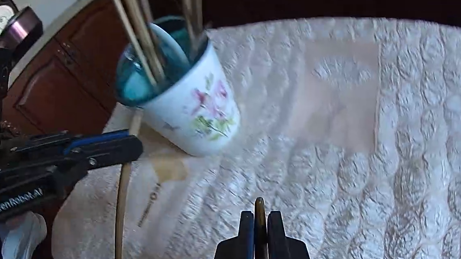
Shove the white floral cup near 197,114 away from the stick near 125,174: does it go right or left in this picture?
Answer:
Right
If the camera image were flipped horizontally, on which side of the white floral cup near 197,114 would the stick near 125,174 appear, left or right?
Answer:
Right
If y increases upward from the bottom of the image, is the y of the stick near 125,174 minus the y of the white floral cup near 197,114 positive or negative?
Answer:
Negative
